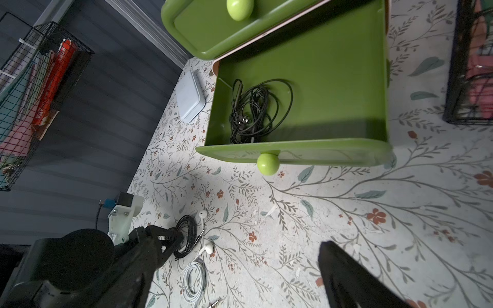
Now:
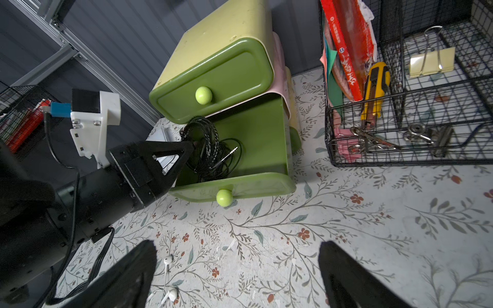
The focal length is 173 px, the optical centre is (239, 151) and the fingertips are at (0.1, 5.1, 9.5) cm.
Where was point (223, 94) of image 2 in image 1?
[272, 0]
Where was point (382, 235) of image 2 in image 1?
out of view
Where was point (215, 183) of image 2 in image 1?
[255, 147]
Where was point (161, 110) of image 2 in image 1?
[180, 39]
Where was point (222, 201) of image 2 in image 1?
[264, 168]
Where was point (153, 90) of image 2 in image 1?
[166, 4]
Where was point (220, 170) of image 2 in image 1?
[261, 124]
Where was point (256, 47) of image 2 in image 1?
out of view
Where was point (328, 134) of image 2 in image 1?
[459, 66]
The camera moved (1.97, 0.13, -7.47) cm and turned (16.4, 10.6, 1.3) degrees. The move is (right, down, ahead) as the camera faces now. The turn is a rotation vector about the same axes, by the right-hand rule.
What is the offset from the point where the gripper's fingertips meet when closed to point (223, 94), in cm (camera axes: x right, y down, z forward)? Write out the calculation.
Same point in image 1: (272, 0)
Lens distortion: small
Without the rotation = (272, 0) rotated by (-16.4, -10.6, -1.3) degrees = (234, 73)
Shift in y = 73 - 94 = -21 px
Pixels from centre = 73 - 151 = -78 px
Depth = (focal length * move down - pixels from centre * move ahead) / shift = (173 * 0.13 - (-78) * (-7.47)) / (-21) = (22.49 - 582.66) / (-21) = -560.17 / (-21) = 26.7 cm
Right of the camera ~ -2.4 cm
Down from the camera ~ -8.1 cm
Offset = (right, down, depth) - fingertips = (-2.4, -8.1, 26.7) - (0.1, 5.1, 9.5) = (-2.5, -13.2, 17.2) cm
If I closed now, would that point be between the fingertips? no
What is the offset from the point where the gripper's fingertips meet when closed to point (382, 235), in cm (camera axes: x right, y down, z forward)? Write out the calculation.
Same point in image 1: out of view, so can't triangulate
Depth by eye ~ 22.0 cm
Right of the camera ~ 18.3 cm
Down from the camera ~ 10.1 cm
Offset = (right, down, depth) - fingertips = (18.3, 10.1, 22.0) - (0.1, 5.1, 9.5) = (18.2, 5.0, 12.5) cm
If I closed now, would that point be between the fingertips? no
